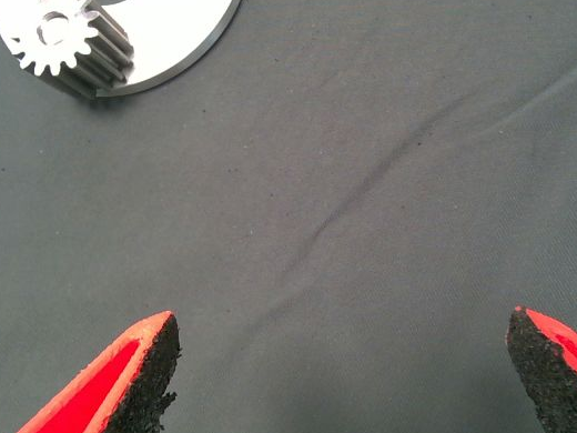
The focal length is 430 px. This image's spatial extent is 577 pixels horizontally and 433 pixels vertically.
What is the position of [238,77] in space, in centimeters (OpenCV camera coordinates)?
(-2.4, -6.5, 20.3)

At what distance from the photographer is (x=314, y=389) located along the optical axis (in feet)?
0.579

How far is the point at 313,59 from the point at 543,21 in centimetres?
10.3

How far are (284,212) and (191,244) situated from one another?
1.74 inches

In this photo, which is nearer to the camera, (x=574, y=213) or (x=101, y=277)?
(x=574, y=213)

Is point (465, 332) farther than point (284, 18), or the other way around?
point (284, 18)

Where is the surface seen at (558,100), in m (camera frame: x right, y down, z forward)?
(0.116, -0.050, 0.179)

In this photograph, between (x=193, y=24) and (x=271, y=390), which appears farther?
(x=193, y=24)

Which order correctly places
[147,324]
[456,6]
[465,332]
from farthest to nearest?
[456,6] > [465,332] > [147,324]

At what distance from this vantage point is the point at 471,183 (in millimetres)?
179

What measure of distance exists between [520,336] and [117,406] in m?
0.080

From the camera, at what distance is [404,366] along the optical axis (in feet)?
0.565

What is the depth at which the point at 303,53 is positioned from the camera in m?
0.200

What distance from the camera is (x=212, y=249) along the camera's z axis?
19.2 centimetres

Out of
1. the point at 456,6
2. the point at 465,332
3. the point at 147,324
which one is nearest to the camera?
the point at 147,324

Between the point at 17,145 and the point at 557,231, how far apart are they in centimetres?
25.2

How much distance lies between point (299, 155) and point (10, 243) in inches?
5.64

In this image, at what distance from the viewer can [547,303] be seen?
167 millimetres

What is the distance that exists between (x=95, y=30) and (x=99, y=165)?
0.060 m

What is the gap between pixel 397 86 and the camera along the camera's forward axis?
7.50 inches

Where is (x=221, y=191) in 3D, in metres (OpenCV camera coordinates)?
(-0.030, -0.011, 0.195)

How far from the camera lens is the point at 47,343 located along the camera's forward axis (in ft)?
0.643

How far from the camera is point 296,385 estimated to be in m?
0.178
